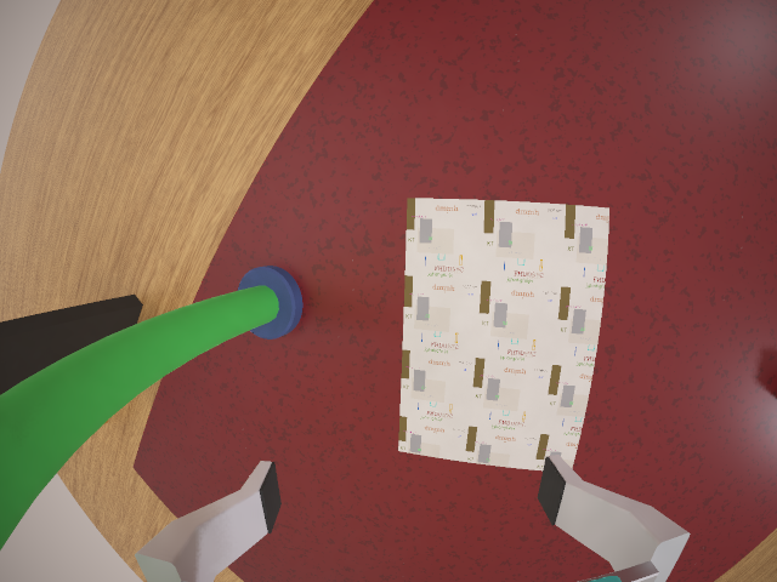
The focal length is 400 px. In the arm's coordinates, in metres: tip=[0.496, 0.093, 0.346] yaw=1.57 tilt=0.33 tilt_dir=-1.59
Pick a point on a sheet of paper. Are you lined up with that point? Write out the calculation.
Sheet of paper: pixel (499, 329)
Going straight down, the gripper lands at: (484, 320)
Error right in the image ≈ 0.016 m
Error up in the image ≈ -0.008 m
Image right, in the arm's axes = (cos(yaw), sin(yaw)) = (cos(1.57), sin(1.57)) = (0.001, 1.000)
Image up, in the arm's axes = (-sin(yaw), cos(yaw)) = (-1.000, 0.001)
Move = error right · image right + error up · image up = 0.016 · (0.001, 1.000) + (-0.008) · (-1.000, 0.001) = (0.008, 0.016) m
Target = tip + move = (0.496, 0.093) + (0.008, 0.016) = (0.504, 0.109) m
Length of the move = √(0.008² + 0.016²) = 0.018 m
Lined up (within 0.02 m)? 0.018 < 0.02, so yes
